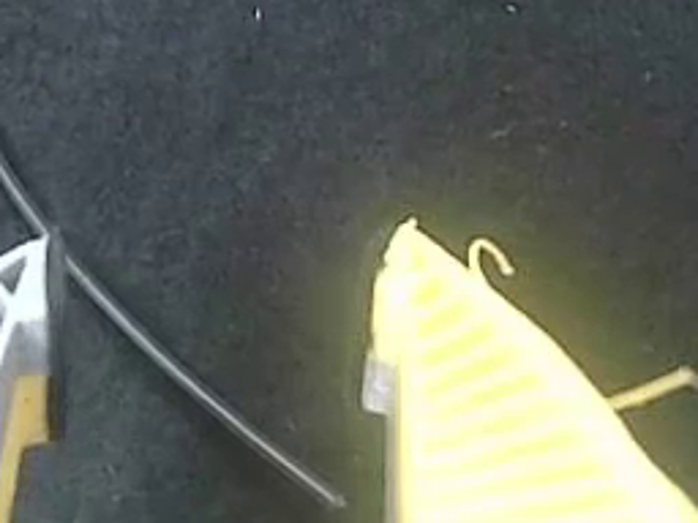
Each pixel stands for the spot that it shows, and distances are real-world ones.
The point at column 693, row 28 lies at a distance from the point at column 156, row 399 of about one hundred thirteen millimetres.
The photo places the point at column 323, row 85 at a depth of one hundred ninety-eight millimetres.
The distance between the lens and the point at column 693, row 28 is two hundred twenty millimetres.
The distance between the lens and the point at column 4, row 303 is one hundred fourteen millimetres.
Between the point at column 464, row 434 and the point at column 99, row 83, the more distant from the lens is the point at column 99, row 83.
